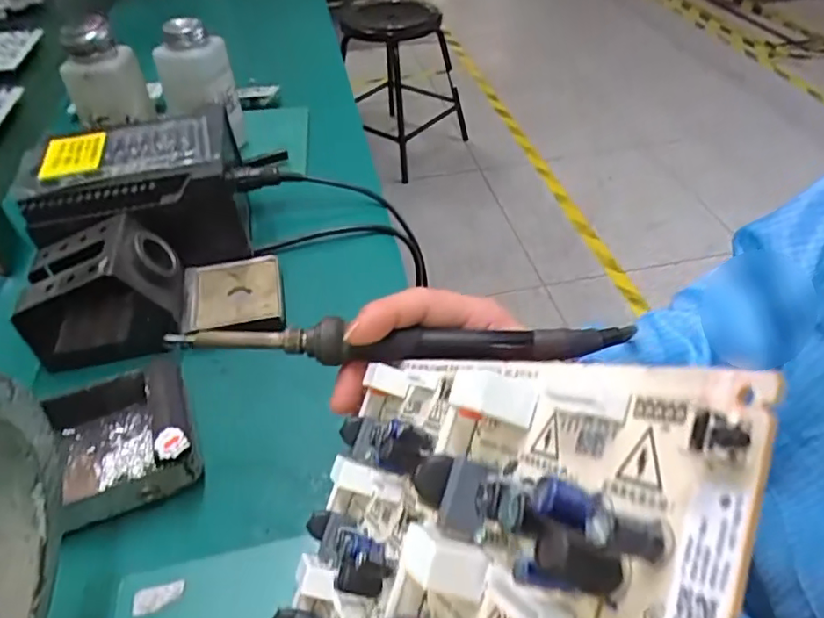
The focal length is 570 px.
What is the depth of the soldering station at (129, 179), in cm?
44.2
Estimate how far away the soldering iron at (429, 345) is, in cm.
26.8
